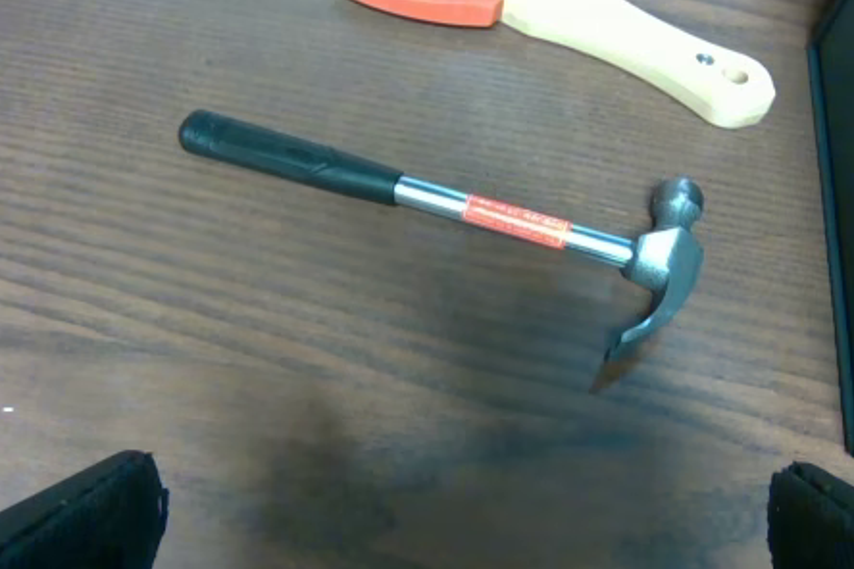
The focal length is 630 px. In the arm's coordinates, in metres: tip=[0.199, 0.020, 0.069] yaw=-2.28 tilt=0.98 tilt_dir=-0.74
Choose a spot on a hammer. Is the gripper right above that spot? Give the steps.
Hammer: at (660, 260)
Where the gripper would land: (454, 552)
Offset right in the image ~ 0.063 m
Offset up in the image ~ 0.083 m
Image right, in the arm's axes = (cos(yaw), sin(yaw)) = (cos(-2.28), sin(-2.28)) = (-0.651, -0.759)
Image up, in the arm's axes = (-sin(yaw), cos(yaw)) = (0.759, -0.651)
Move = offset right * image right + offset up * image up = 0.063 * (-0.651, -0.759) + 0.083 * (0.759, -0.651) = (0.022, -0.102) m
Goal = tip + move = (0.199, 0.020) + (0.022, -0.102) = (0.221, -0.082) m
Length of the move = sqrt(0.022**2 + (-0.102)**2) = 0.104 m
Lined up (within 0.02 m)? 0.104 >= 0.02, so no
